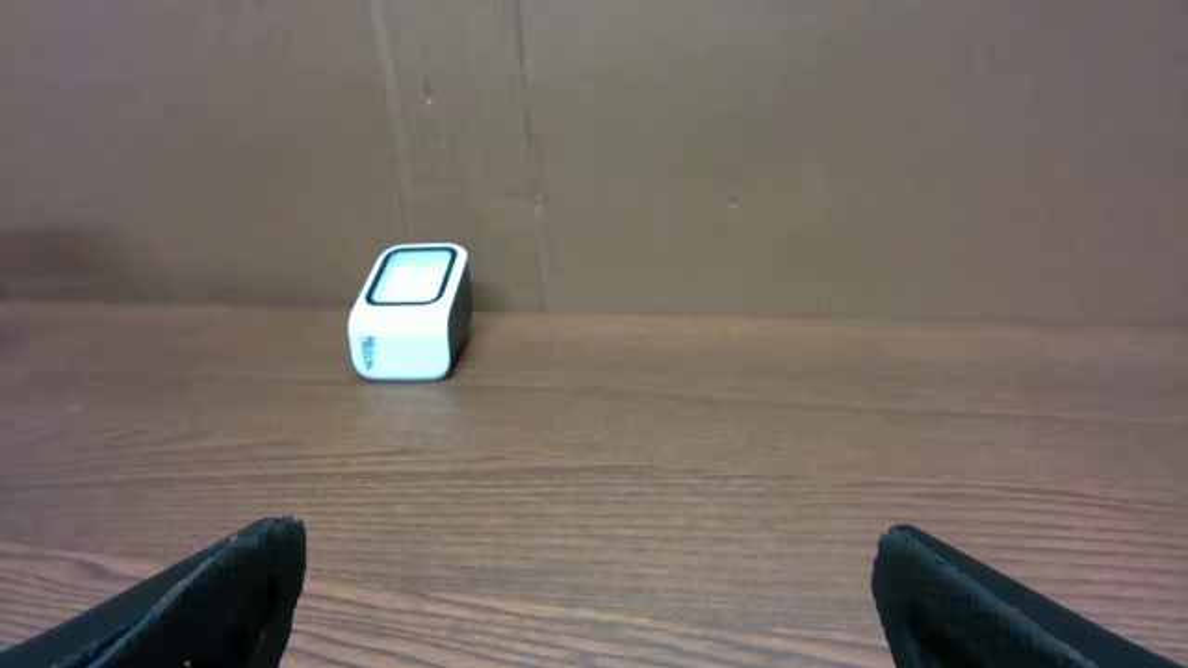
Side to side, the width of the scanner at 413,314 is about 109 mm.
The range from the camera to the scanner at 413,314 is 509 mm.
